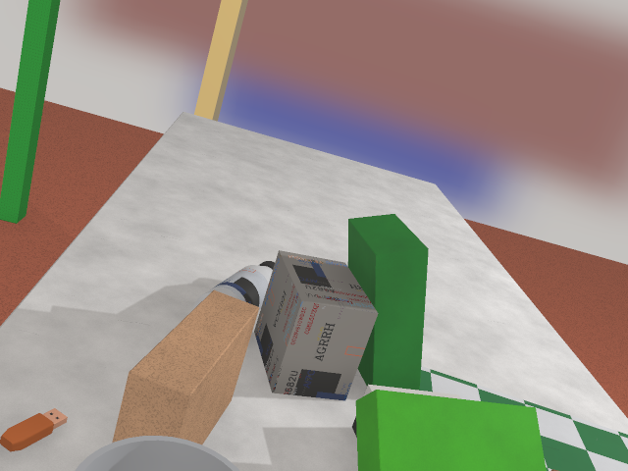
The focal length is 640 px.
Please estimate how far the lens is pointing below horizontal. approx. 19 degrees
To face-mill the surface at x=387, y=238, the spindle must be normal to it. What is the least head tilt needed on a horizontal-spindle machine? approx. 72 degrees
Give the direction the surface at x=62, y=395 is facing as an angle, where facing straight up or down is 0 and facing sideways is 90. approx. 0 degrees
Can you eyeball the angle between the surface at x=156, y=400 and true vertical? approx. 0 degrees
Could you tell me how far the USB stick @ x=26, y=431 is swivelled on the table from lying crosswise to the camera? approx. 62 degrees
